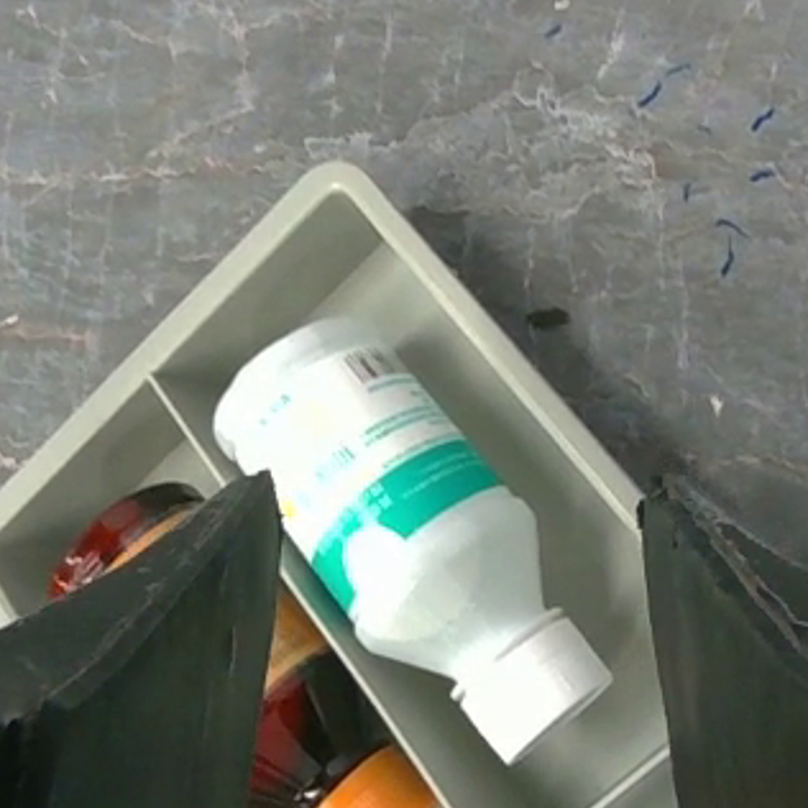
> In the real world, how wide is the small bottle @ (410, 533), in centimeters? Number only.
4.2
